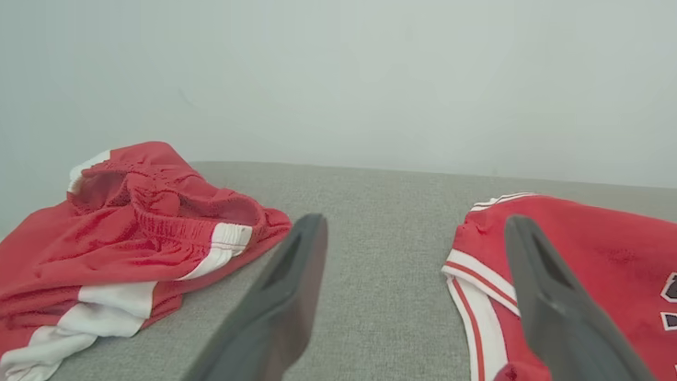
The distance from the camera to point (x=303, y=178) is 47.6 centimetres.
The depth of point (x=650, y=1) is 53.2 centimetres.
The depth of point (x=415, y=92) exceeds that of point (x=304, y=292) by 53.8 centimetres.
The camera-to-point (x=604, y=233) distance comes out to 27.2 centimetres.
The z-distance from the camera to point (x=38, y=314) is 27.3 centimetres.
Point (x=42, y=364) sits 26.1 centimetres from the camera.
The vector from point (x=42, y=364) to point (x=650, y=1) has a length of 71.9 centimetres.
